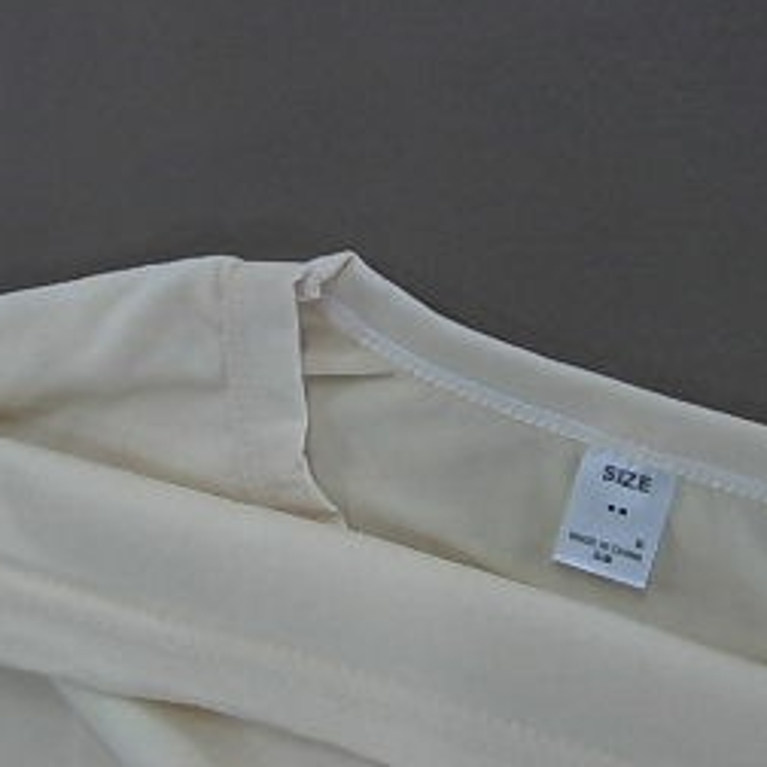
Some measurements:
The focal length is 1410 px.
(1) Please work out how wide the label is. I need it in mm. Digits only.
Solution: 20
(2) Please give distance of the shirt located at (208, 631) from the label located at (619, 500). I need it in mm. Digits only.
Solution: 98
